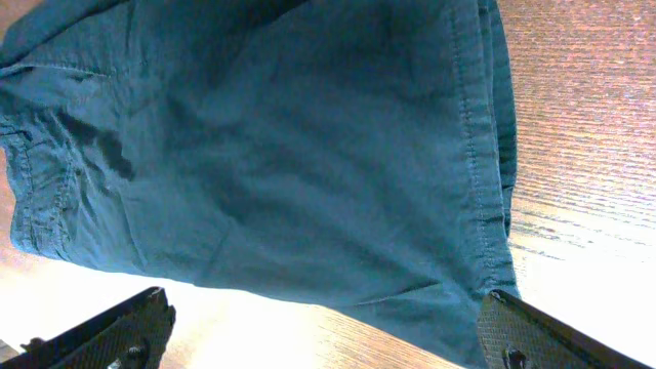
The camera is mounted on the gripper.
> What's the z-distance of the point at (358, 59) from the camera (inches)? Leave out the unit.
7.0
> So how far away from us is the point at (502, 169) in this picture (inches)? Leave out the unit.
6.9
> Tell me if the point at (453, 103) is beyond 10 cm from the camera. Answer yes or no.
yes
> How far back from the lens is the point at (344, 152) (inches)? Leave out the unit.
7.6
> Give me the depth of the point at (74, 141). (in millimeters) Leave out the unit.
291
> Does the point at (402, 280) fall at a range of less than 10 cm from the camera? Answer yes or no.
no
